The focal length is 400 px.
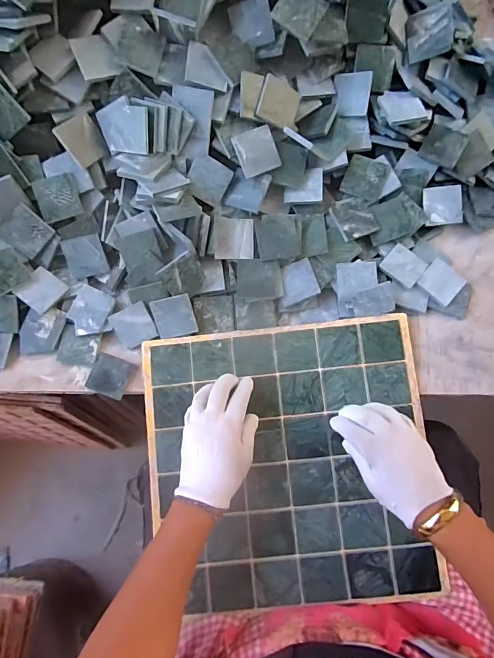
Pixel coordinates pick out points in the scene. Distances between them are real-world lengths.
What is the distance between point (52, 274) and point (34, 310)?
5.4cm

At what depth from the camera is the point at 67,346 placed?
528 millimetres

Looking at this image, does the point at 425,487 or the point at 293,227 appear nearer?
the point at 425,487

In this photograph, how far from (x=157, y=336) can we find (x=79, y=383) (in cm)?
12.0

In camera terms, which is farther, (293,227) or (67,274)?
(67,274)

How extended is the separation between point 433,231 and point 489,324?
14.2cm

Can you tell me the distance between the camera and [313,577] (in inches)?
17.00

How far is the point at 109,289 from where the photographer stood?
1.787 ft

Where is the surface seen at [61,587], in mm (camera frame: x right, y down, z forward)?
(-378, 528, 786)

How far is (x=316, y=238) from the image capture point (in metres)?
0.509

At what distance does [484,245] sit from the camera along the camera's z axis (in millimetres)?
535

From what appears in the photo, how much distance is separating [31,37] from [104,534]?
0.927 m

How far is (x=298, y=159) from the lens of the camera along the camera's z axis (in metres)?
0.515

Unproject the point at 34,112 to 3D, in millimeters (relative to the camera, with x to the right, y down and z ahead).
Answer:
(-249, -253, 483)

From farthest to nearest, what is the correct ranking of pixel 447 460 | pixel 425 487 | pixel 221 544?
1. pixel 447 460
2. pixel 221 544
3. pixel 425 487

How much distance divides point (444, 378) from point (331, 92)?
1.297 feet

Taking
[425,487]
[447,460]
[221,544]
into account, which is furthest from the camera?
[447,460]

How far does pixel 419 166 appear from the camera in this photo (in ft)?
1.727

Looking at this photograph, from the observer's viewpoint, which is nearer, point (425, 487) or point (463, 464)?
point (425, 487)

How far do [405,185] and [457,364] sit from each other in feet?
0.791

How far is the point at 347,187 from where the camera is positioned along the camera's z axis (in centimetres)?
53.2

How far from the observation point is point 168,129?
0.490m

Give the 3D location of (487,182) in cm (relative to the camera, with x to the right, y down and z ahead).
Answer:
(33.0, -20.0, 54.8)
